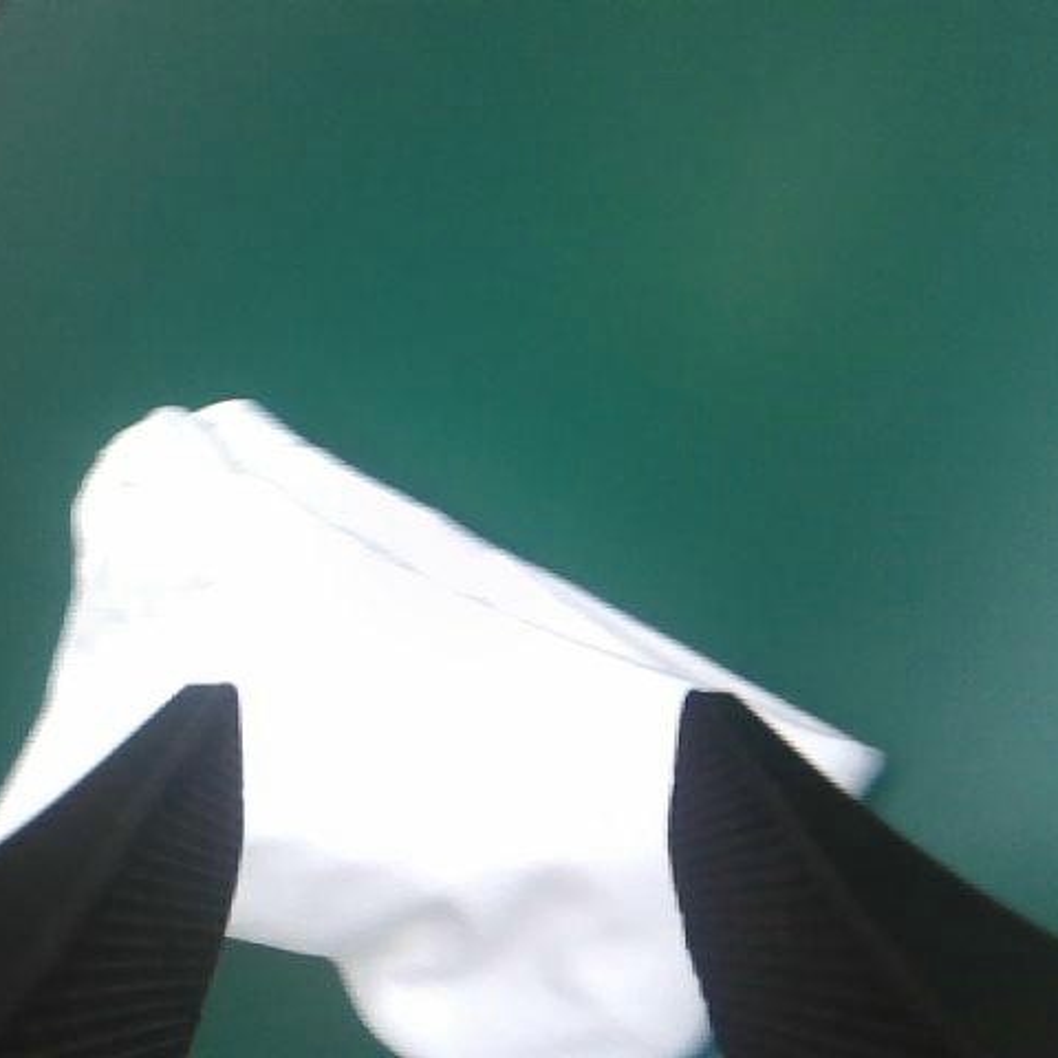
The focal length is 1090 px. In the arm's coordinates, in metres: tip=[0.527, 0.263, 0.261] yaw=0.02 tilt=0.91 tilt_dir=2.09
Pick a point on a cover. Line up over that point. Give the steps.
Cover: at (382, 706)
Spot straight below the gripper: (828, 864)
Gap right in the image ≈ -0.123 m
Gap up in the image ≈ 0.046 m
Image right, in the arm's axes = (cos(yaw), sin(yaw)) = (cos(0.02), sin(0.02)) = (1.000, 0.020)
Image up, in the arm's axes = (-sin(yaw), cos(yaw)) = (-0.020, 1.000)
Move = gap right × image right + gap up × image up = -0.123 × (1.000, 0.020) + 0.046 × (-0.020, 1.000) = (-0.124, 0.044) m
Goal = tip + move = (0.527, 0.263) + (-0.124, 0.044) = (0.403, 0.307) m
Length of the move = √((-0.124)² + 0.044²) = 0.132 m
Lined up already (within 0.02 m)? 0.132 ≥ 0.02, so no
